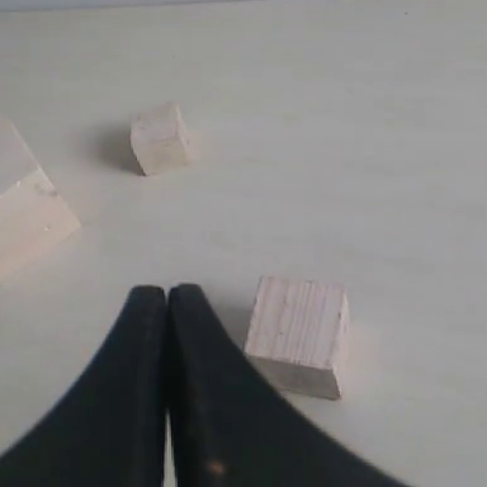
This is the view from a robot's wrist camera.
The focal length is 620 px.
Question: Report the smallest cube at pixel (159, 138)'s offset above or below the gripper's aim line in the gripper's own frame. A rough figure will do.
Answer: Move the gripper 84 millimetres down.

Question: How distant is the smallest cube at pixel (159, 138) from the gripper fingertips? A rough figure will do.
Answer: The gap is 372 millimetres.

